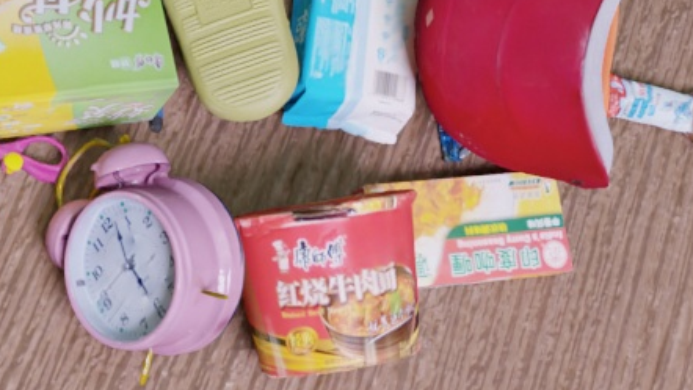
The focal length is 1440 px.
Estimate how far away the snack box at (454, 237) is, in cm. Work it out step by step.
Endpoints: (364, 187), (571, 268)
True size ≈ 16.4 cm
Apparent size = √((571 − 364)² + (268 − 187)²) = 222 px
Distance = focal length × true size ÷ apparent size = 1440 × 16.4 ÷ 222 = 106.4 cm
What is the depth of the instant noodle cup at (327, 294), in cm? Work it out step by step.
Endpoints: (327, 201), (327, 373)
True size ≈ 11.6 cm
Apparent size = 373 − 201 = 172 px
Distance = focal length × true size ÷ apparent size = 1440 × 11.6 ÷ 172 = 97.1 cm
